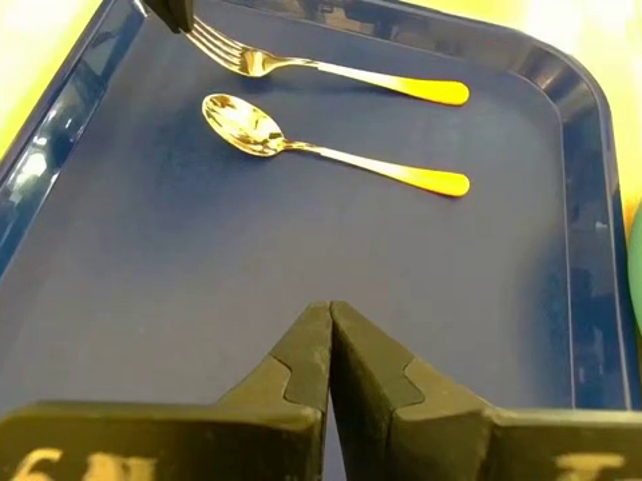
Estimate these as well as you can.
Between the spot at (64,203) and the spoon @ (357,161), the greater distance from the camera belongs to the spoon @ (357,161).
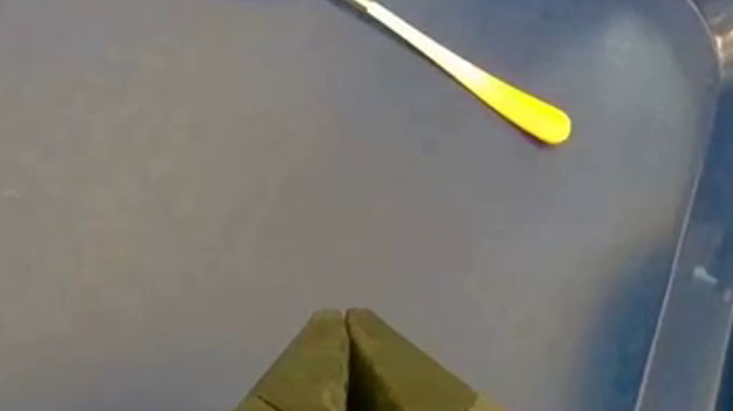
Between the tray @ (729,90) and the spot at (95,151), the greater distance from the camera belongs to the tray @ (729,90).
